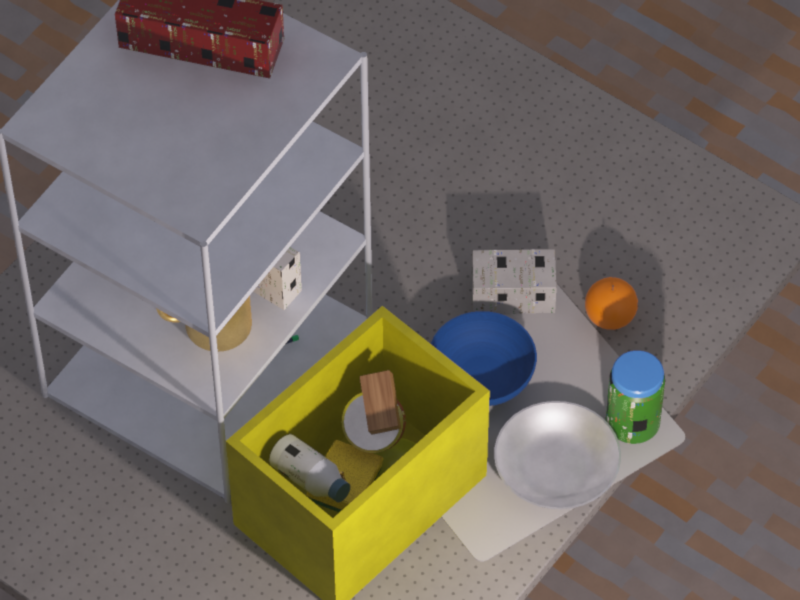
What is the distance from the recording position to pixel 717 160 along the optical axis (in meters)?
4.870

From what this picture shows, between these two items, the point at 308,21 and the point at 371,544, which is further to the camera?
the point at 308,21

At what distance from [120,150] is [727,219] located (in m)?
1.091

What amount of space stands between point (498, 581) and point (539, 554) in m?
0.071

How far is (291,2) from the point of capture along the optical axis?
504.5cm

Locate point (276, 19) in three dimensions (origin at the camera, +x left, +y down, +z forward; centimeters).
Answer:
(15.7, -35.6, 413.8)

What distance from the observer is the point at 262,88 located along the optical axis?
416.5 centimetres

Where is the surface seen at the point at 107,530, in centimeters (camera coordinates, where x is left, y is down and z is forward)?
(40.5, 31.9, 451.7)

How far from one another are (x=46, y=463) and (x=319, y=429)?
1.292ft

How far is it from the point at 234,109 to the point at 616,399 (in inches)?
28.86

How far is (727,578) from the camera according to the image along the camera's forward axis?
5414 millimetres

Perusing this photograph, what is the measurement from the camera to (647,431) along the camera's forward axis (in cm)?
456.3

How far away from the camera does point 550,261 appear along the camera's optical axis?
468.6 centimetres

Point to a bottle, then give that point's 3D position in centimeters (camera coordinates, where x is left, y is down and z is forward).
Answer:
(308, 469), at (12.2, 22.7, 435.8)

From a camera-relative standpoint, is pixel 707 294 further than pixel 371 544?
Yes

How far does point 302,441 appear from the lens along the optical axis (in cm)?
449.4

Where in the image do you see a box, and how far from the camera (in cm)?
(205, 32), 412.8 cm

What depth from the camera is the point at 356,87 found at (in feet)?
16.243

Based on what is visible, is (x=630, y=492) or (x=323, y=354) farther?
(x=630, y=492)
